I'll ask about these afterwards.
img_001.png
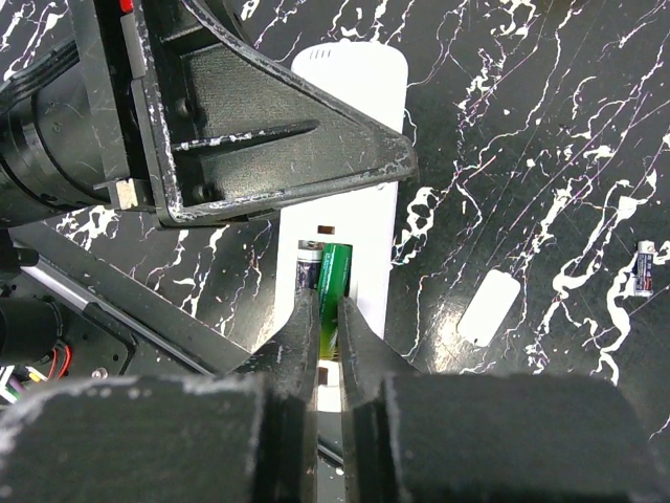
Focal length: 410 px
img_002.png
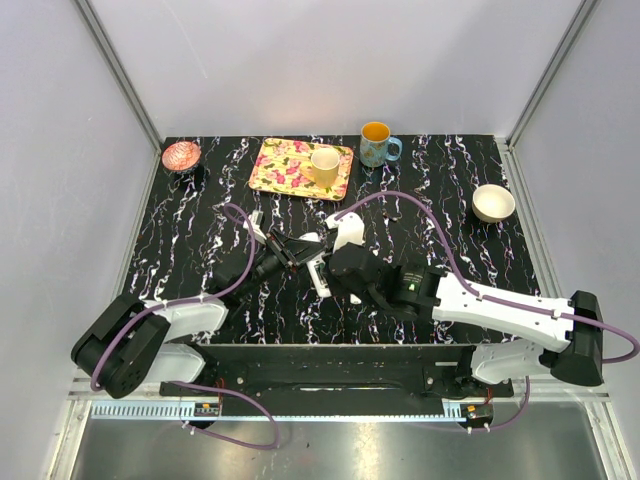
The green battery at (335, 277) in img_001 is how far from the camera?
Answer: Roughly 15.0 cm.
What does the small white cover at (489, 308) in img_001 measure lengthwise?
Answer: 6.4 cm, roughly.
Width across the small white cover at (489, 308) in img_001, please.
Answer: My estimate is 2.8 cm.
